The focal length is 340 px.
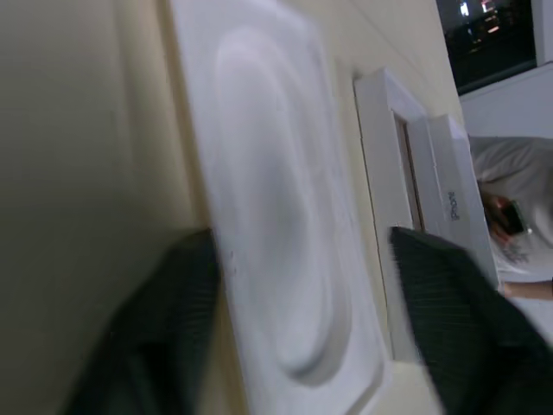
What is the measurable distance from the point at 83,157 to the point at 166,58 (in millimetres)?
44

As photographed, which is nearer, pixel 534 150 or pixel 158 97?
pixel 158 97

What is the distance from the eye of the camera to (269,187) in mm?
128

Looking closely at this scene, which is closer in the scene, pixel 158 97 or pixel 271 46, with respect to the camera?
pixel 158 97

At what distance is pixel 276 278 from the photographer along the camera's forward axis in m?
0.118

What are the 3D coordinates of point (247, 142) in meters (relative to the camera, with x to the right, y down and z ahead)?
(-0.011, -0.024, 0.124)

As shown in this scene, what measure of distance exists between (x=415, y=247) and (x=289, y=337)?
5.4cm

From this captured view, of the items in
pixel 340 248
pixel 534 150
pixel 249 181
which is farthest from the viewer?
pixel 534 150

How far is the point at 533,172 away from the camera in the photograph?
941mm

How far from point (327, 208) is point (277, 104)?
5.2 cm

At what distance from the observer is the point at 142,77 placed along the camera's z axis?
0.316 feet

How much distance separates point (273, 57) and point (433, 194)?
8.36 inches

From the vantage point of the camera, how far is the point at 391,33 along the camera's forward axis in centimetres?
34.0

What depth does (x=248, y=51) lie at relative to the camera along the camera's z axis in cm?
13.6

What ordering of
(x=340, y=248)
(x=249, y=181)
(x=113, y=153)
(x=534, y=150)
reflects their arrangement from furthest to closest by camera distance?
(x=534, y=150), (x=340, y=248), (x=249, y=181), (x=113, y=153)

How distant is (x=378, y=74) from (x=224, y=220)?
16.9 centimetres

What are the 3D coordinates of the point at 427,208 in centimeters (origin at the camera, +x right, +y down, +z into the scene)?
(13.0, 0.0, 29.4)

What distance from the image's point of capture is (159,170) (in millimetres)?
94

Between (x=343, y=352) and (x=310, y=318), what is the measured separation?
0.086 feet

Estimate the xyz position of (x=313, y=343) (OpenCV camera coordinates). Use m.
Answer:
(0.014, 0.051, 0.129)

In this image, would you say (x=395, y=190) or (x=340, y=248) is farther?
(x=395, y=190)

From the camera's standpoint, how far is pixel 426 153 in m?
0.306

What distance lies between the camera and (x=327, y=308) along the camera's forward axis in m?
0.142
